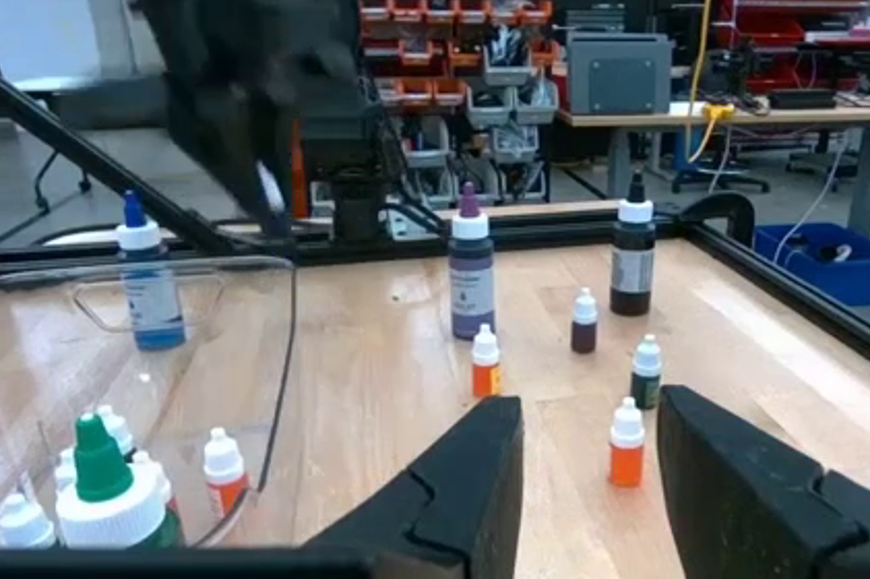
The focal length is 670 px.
Question: Is the tiny orange food coloring bottle seen at (x=627, y=431) positioned to the left or right of the gripper in this frame?
Answer: In this image, the tiny orange food coloring bottle seen at (x=627, y=431) sits on the gripper's right.

Question: Depth of the green bottle seen at (x=112, y=503) from the viewer in cm?
Answer: In camera coordinates, the green bottle seen at (x=112, y=503) has a depth of 20cm.

Question: State whether the green bottle seen at (x=112, y=503) appears left or right of the gripper.
Answer: The green bottle seen at (x=112, y=503) is positioned to the gripper's left.

